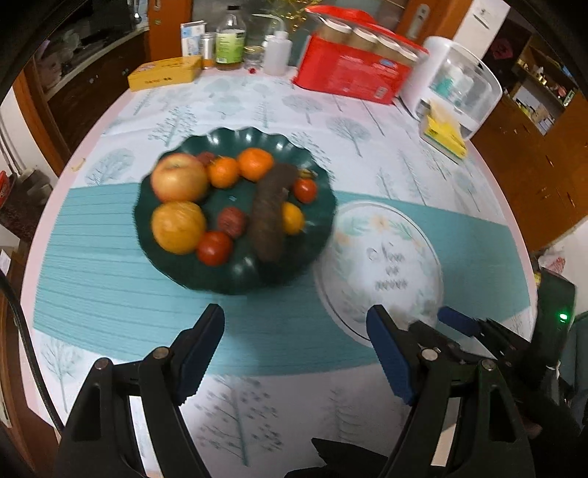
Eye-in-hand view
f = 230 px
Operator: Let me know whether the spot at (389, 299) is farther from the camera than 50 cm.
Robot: no
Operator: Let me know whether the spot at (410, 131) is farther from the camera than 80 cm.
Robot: no
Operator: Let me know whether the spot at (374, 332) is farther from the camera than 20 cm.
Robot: no
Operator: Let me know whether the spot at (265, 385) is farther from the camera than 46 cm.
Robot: no
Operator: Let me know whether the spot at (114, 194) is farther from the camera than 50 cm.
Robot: no
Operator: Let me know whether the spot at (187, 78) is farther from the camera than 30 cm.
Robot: yes
